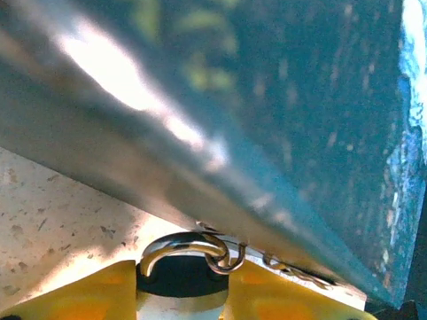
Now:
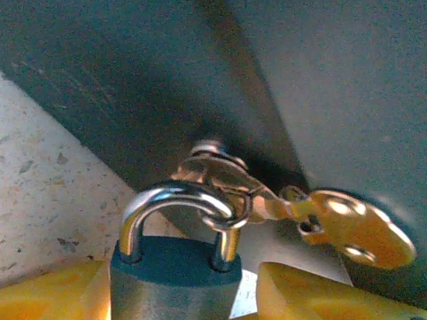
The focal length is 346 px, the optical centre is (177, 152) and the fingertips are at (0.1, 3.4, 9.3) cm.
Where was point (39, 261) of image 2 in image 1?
[87, 243]
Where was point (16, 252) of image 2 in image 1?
[70, 235]
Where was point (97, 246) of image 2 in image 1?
[129, 235]
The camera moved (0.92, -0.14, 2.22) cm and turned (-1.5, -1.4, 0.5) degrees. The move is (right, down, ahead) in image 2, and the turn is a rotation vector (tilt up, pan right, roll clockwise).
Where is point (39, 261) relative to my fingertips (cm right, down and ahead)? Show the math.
Same point in image 1: (87, 243)
Lens distortion: small
Corrected for the turn = (87, 243) rotated by (1.5, 1.4, -0.5) degrees = (97, 234)
Parallax in x = 97 - 39 = 58 px
Pixels from centre = 97 - 177 = -80 px
Depth = (focal length * move right - pixels from centre * move ahead) / parallax = (346 * 0.92 - (-80) * 2.22) / 58 = (318.32 - (-177.6)) / 58 = 495.92 / 58 = 8.6 cm
Right of the camera = (x - centre x) * depth / focal length = (39 - 177) * 8.6 / 346 = -3.4 cm
Down from the camera = (y - centre y) * depth / focal length = (261 - 152) * 8.6 / 346 = 2.7 cm
Offset = (right, down, depth) - fingertips = (-3.4, 2.7, 8.6) - (0.1, 3.4, 9.3) = (-3.5, -0.7, -0.7) cm
If I closed now, would that point be between the fingertips? maybe
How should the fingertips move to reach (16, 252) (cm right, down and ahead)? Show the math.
Same point in image 1: (70, 235)
Lens distortion: small
Corrected for the turn = (70, 235) rotated by (1.5, 1.4, -0.5) degrees = (80, 226)
Parallax in x = 80 - 16 = 64 px
Pixels from centre = 80 - 177 = -97 px
Depth = (focal length * move right - pixels from centre * move ahead) / parallax = (346 * 0.92 - (-97) * 2.22) / 64 = (318.32 - (-215.34)) / 64 = 533.66 / 64 = 8.3 cm
Right of the camera = (x - centre x) * depth / focal length = (16 - 177) * 8.3 / 346 = -3.9 cm
Down from the camera = (y - centre y) * depth / focal length = (252 - 152) * 8.3 / 346 = 2.4 cm
Offset = (right, down, depth) - fingertips = (-3.9, 2.4, 8.3) - (0.1, 3.4, 9.3) = (-4.0, -1.0, -1.0) cm
If I closed now, would that point be between the fingertips? maybe
